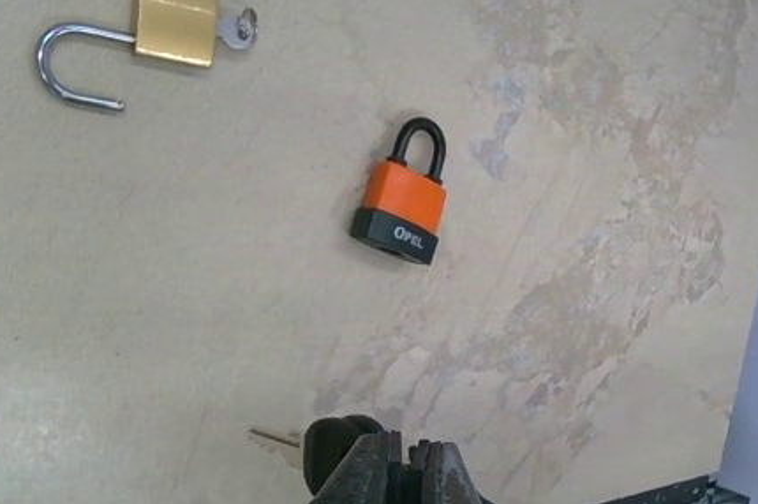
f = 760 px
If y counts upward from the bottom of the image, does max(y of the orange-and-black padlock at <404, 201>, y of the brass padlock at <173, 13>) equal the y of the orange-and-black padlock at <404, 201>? no
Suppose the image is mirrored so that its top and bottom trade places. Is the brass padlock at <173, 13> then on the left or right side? left
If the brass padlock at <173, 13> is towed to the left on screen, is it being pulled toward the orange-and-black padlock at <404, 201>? no
